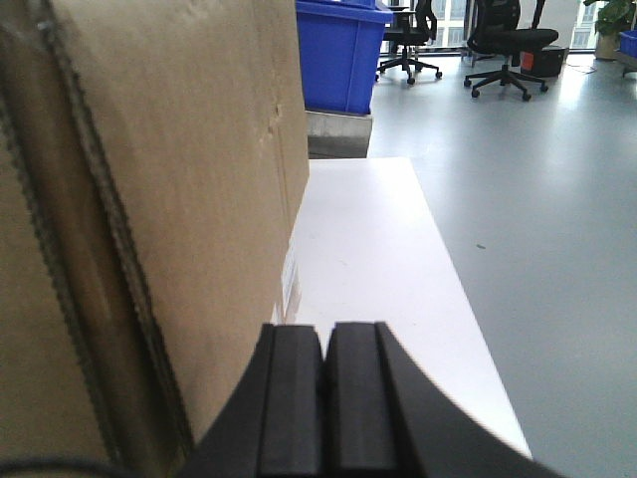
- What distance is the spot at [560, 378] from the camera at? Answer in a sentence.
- The spot at [560, 378] is at a depth of 54.3 inches.
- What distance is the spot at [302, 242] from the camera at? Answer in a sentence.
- The spot at [302, 242] is at a depth of 21.4 inches.
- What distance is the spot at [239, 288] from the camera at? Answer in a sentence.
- The spot at [239, 288] is at a depth of 6.8 inches.
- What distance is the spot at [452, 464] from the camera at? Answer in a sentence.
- The spot at [452, 464] is at a depth of 2.4 inches.
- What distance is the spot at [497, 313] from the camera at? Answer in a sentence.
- The spot at [497, 313] is at a depth of 64.1 inches.
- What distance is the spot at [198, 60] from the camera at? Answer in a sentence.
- The spot at [198, 60] is at a depth of 5.4 inches.
